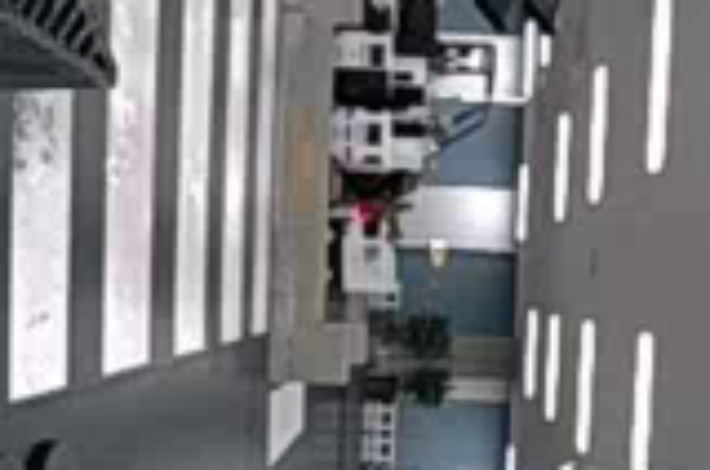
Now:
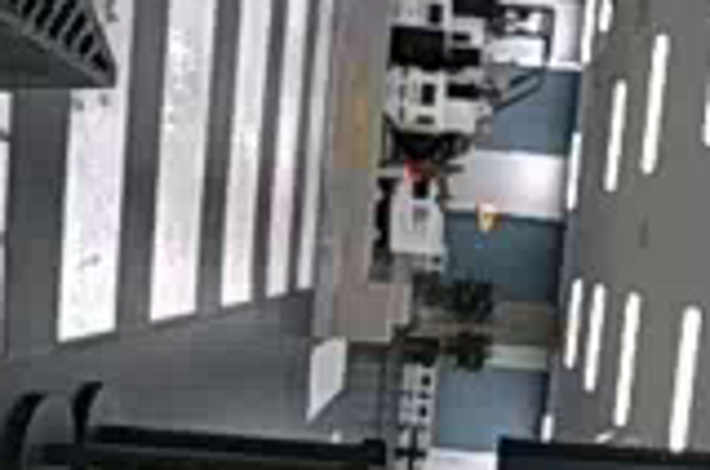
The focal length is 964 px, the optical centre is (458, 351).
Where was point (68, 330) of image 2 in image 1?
[19, 390]
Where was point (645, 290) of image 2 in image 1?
[599, 317]
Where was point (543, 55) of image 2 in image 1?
[486, 90]
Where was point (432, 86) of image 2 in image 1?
[377, 126]
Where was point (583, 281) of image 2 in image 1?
[538, 311]
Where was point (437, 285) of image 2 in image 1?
[392, 323]
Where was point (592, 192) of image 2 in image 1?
[541, 223]
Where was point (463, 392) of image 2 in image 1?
[425, 428]
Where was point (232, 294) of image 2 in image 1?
[186, 344]
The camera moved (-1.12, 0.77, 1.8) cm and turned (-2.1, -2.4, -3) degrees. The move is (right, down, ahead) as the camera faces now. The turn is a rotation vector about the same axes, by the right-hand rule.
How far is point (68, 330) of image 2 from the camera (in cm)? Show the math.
Match in image 1: (19, 390)
Lens distortion: small
Without the rotation = (19, 390) rotated by (2.1, 2.4, 3) degrees = (67, 333)
Parallax in y = 333 - 330 = 3 px, too small to triangulate
Depth by eye ≈ 263.4 cm
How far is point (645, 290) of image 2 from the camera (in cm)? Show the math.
Match in image 1: (599, 317)
Lens distortion: small
Without the rotation = (599, 317) rotated by (2.1, 2.4, 3) degrees = (643, 290)
Parallax in x = 643 - 645 = -2 px, too small to triangulate
Depth by eye ≈ 809.1 cm
